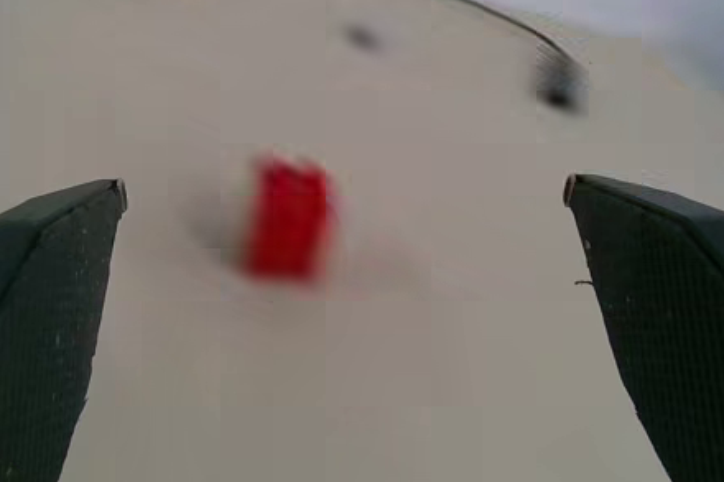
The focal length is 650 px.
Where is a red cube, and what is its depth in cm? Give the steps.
Location: (288, 216)
Endpoints: (250, 213), (333, 227)
Size in pixels = sqrt((333 - 250)**2 + (227 - 213)**2) = 84 px
Physical size ~ 3.3 cm
Depth = focal length * physical size / size in pixels = 650 * 3.3 / 84 = 25.5 cm
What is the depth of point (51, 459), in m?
0.07
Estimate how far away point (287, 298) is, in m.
0.27
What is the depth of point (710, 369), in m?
0.07
